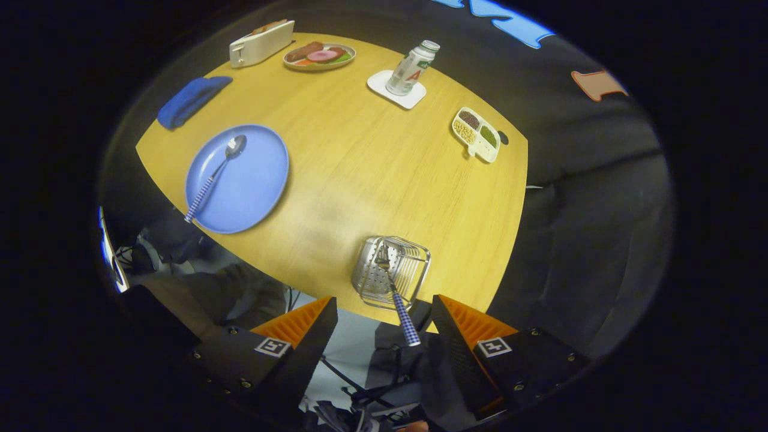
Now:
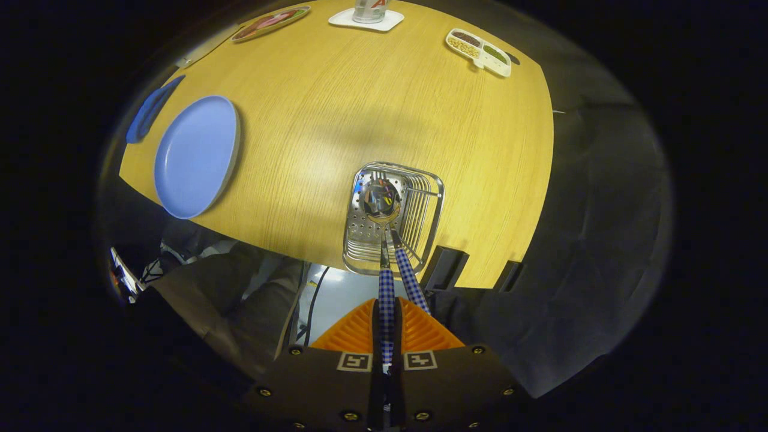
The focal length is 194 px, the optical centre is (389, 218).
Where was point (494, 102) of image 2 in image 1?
[477, 189]
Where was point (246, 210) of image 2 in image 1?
[270, 243]
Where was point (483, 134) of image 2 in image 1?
[463, 216]
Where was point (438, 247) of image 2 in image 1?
[416, 300]
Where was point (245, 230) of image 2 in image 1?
[263, 259]
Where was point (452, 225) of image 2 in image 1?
[430, 284]
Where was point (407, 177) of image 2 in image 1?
[403, 247]
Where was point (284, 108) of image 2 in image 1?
[321, 170]
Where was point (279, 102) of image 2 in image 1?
[318, 163]
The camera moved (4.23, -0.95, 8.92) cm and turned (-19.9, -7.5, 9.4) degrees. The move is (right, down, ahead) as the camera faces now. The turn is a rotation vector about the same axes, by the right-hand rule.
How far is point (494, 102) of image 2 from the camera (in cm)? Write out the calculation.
In image 1: (477, 189)
Lens distortion: too large to triangulate
Estimated depth ≈ 23.8 cm
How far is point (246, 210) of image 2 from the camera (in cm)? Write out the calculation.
In image 1: (270, 243)
Lens distortion: too large to triangulate
Estimated depth ≈ 22.0 cm
